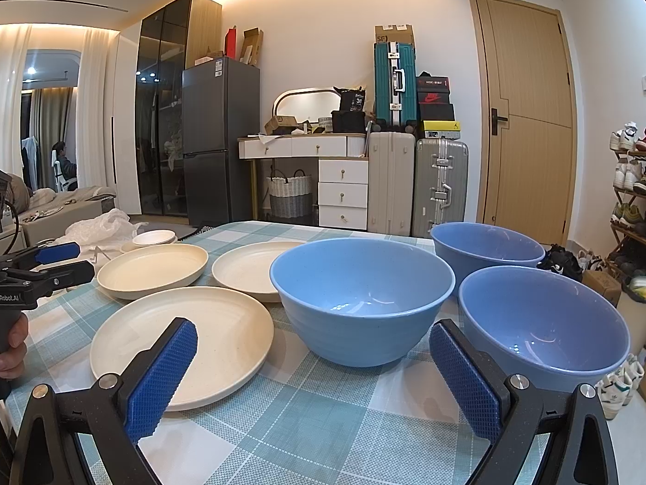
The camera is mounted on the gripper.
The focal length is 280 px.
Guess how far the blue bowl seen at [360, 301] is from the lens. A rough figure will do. It's roughly 35 cm from the lens.
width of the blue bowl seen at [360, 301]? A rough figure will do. Just about 13 cm.
